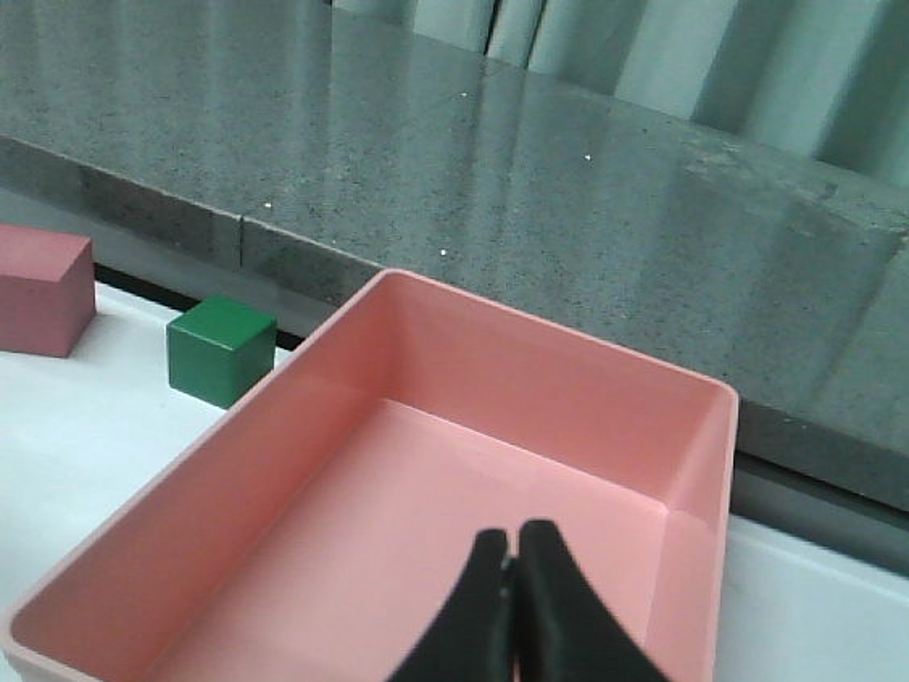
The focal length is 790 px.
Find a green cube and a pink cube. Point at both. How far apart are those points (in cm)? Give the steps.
Green cube: at (223, 339), depth ≈ 50.5 cm
Pink cube: at (49, 307), depth ≈ 50.8 cm
Offset across the image ≈ 11.2 cm
Depth offset = 50.8 - 50.5 = 0.3 cm
Straight-line distance = sqrt(offset across the image^2 + depth offset^2) = sqrt(11.2^2 + 0.3^2) = 11.2 cm
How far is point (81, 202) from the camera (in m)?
0.57
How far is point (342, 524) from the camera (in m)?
0.46
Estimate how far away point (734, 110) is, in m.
1.08
